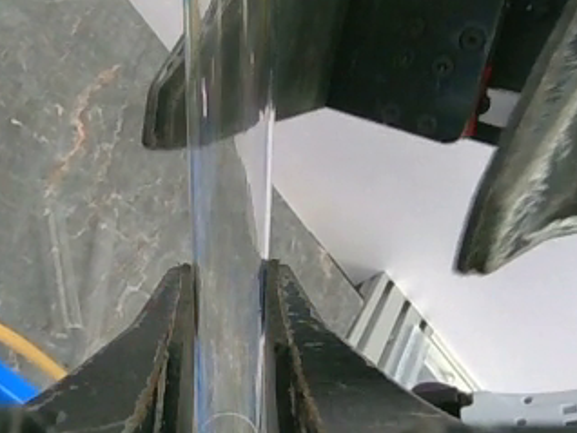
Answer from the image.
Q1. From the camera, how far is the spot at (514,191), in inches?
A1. 4.2

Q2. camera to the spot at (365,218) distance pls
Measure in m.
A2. 0.779

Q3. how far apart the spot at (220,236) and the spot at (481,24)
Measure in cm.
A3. 8.5

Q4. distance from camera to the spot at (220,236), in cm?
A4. 13.8

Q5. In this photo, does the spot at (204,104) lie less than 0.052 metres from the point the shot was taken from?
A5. no

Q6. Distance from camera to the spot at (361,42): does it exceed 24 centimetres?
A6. no

